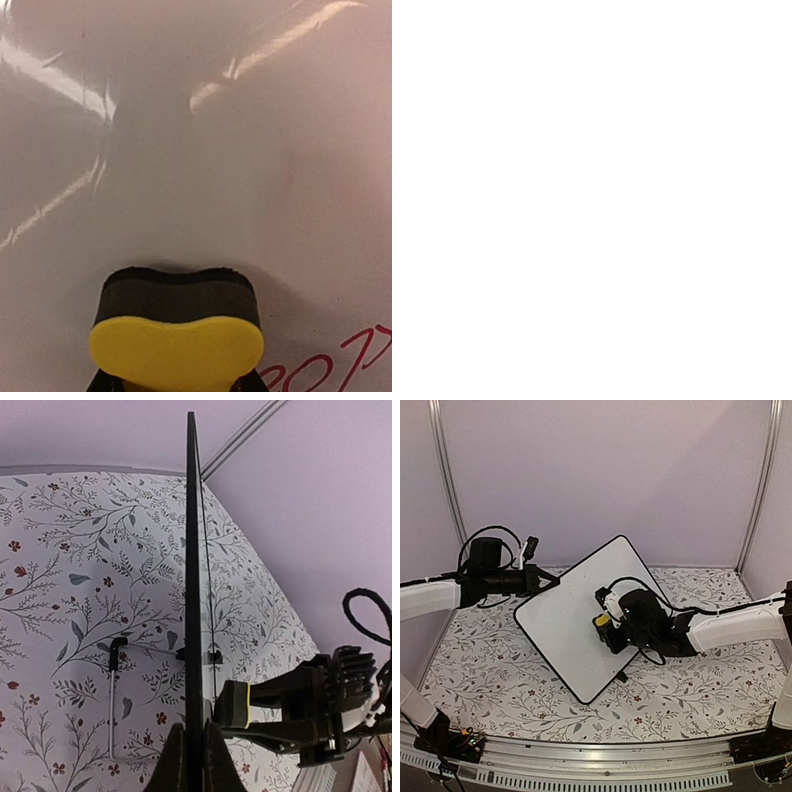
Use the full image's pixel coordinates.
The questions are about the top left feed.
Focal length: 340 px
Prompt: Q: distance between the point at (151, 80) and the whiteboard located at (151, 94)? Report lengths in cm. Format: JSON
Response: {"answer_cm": 0.4}

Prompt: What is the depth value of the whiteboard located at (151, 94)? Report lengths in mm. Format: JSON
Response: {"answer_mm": 82}

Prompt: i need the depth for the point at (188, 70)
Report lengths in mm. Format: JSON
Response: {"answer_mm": 82}

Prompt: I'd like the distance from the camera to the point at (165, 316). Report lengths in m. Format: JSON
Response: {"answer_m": 0.068}

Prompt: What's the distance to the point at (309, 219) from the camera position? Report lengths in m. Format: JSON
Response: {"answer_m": 0.095}

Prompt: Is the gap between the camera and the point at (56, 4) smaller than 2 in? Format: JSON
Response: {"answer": false}

